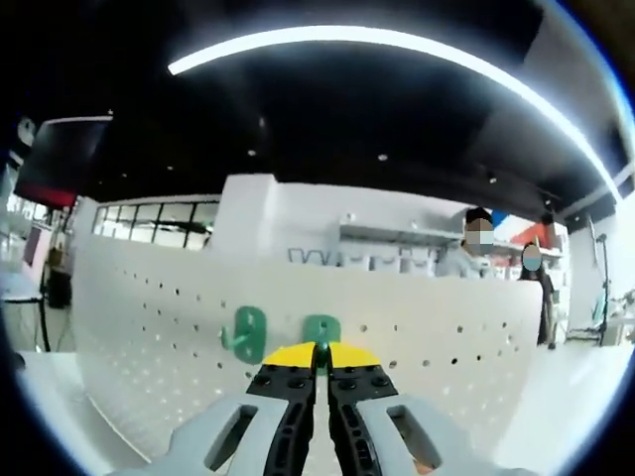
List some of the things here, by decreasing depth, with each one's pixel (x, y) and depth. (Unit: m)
1. white wall shelf: [407, 237]; 2.308 m
2. green plastic hook: [247, 343]; 0.135 m
3. green plastic hook: [321, 329]; 0.134 m

